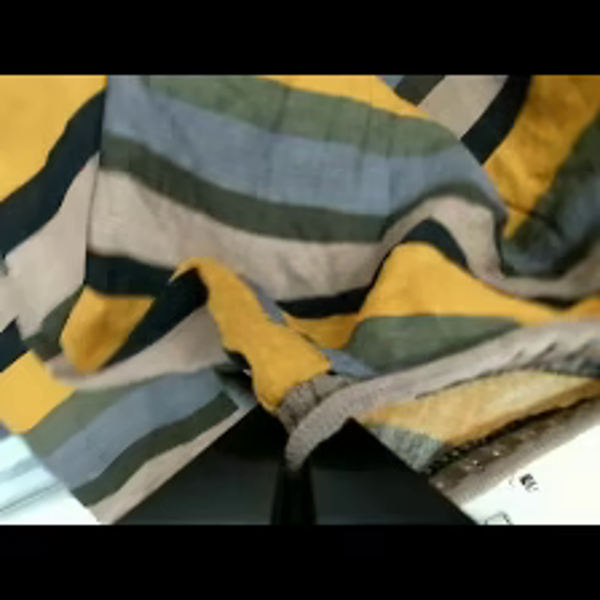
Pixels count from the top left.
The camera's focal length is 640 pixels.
[request] Quick one: depth of point (470, 103)? Give it in m. Return JSON.
[reply] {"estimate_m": 0.28}
[request] What is the direct line distance between point (44, 502) and point (437, 100)? Give it in m. Return JSON.
[reply] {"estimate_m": 0.27}
[request] Tell me how far into the scene point (437, 100) sits, measured from the camera. Give it in m. Return JSON.
[reply] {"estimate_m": 0.27}
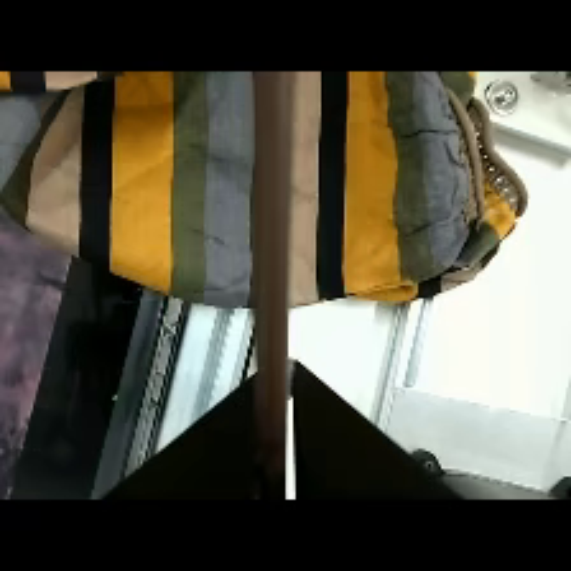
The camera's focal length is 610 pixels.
[request] Quick one: depth of point (215, 439)? Give it in m. Return JSON.
[reply] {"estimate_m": 0.08}
[request] What is the direct line distance between point (115, 442) and point (21, 126)? Give it in m. Return JSON.
[reply] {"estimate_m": 0.16}
[request] Tell me how far into the scene point (21, 126) sits, measured from the camera. Give it in m. Return JSON.
[reply] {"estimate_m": 0.26}
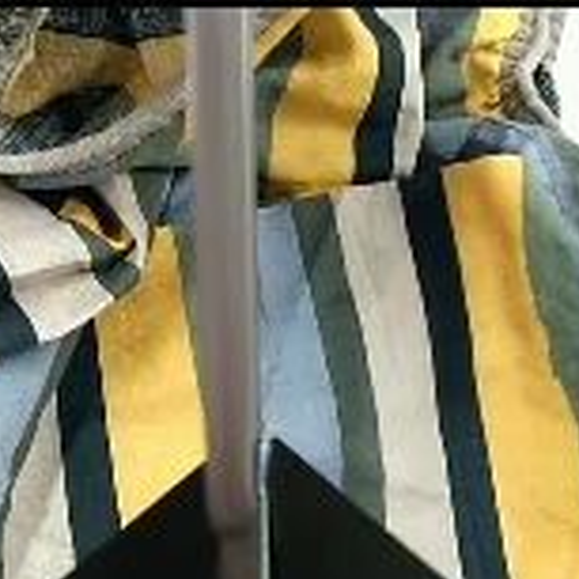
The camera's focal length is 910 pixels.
[request] Quick one: depth of point (327, 134)? Give it in m. Return JSON.
[reply] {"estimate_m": 0.31}
[request] What is the direct line distance between point (546, 54) and point (315, 338)? Give it in m. Return JSON.
[reply] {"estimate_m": 0.14}
[request] Tell me how far into the scene point (51, 213) sits, measured from the camera. Give it in m. Return JSON.
[reply] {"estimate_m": 0.24}
